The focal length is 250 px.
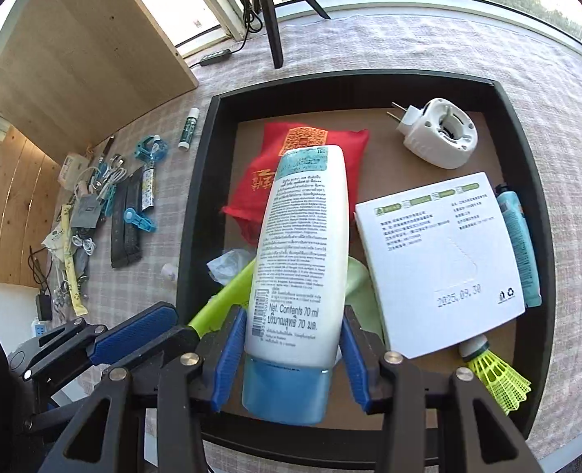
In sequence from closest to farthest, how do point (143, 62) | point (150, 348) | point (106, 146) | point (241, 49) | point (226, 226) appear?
1. point (150, 348)
2. point (226, 226)
3. point (143, 62)
4. point (241, 49)
5. point (106, 146)

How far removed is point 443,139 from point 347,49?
0.223 metres

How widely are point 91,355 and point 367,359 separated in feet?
0.459

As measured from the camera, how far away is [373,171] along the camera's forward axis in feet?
0.730

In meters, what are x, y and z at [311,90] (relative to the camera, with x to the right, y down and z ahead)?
(0.021, -0.149, 0.227)

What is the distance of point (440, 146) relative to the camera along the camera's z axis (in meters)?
0.167

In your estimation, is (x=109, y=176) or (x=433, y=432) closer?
(x=433, y=432)

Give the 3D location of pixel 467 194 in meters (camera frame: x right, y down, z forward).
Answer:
(0.137, -0.034, 0.160)

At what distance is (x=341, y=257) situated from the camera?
0.112m

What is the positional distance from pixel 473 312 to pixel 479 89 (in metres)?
0.222

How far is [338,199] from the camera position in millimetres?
119

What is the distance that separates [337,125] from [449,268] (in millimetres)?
177

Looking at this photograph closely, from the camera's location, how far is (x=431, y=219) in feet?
0.540

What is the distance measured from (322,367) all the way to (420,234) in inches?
4.72

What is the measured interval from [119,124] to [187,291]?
438 mm

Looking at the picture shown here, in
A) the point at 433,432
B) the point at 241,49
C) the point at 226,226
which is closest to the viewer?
the point at 433,432

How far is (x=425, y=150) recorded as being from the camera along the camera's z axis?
0.183 metres

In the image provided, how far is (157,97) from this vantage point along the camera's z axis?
353 mm

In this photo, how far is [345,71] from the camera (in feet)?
0.674

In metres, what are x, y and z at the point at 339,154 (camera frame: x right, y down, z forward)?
(0.026, -0.045, 0.130)

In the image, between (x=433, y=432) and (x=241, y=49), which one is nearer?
(x=433, y=432)

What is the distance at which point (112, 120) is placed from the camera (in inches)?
15.01

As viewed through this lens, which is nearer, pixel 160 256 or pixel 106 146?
pixel 160 256
